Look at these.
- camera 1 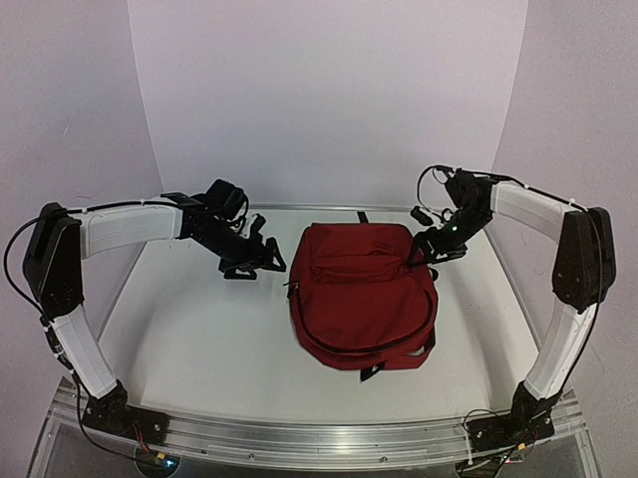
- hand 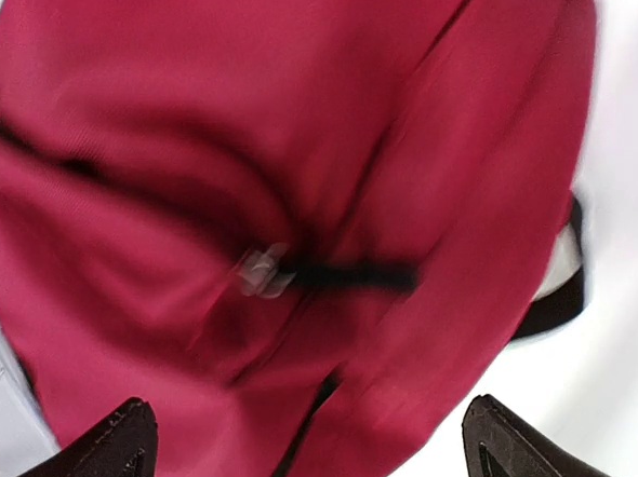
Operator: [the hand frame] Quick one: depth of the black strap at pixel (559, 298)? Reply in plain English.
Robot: That's 16.7 cm.
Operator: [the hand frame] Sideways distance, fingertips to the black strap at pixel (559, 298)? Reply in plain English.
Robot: 12.9 cm to the right, more or less.
